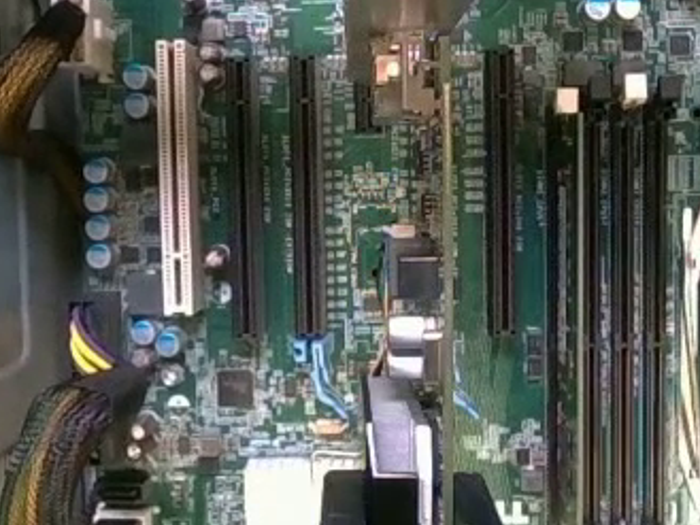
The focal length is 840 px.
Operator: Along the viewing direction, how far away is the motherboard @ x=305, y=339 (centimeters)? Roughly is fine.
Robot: Around 27 cm
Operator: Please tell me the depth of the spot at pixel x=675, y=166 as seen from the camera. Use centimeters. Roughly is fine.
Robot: Around 26 cm
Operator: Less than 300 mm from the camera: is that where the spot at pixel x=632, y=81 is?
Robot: Yes
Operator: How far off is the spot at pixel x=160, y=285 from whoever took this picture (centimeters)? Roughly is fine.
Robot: Around 27 cm
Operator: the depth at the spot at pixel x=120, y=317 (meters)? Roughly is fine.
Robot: Around 0.27 m
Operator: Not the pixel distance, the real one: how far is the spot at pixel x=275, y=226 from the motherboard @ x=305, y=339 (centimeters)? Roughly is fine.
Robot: Around 4 cm
